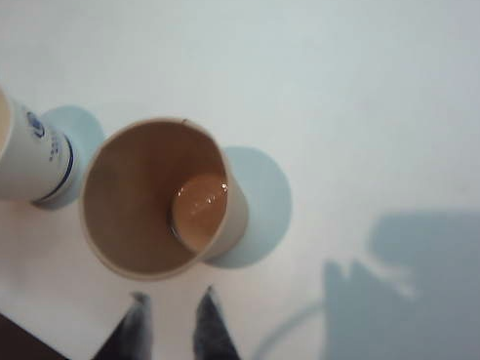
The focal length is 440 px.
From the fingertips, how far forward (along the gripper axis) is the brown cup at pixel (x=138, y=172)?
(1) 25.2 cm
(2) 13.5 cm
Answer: (2) 13.5 cm
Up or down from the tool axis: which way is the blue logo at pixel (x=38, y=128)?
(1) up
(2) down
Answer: (2) down
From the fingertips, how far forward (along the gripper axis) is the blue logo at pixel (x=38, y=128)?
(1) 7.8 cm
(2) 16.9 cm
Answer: (2) 16.9 cm
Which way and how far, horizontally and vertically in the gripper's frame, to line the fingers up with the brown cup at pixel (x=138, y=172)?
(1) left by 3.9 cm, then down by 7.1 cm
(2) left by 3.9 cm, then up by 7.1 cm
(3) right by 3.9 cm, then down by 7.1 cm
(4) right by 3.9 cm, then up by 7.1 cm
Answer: (1) left by 3.9 cm, then down by 7.1 cm
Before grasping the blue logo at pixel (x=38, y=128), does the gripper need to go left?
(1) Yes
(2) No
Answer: (1) Yes
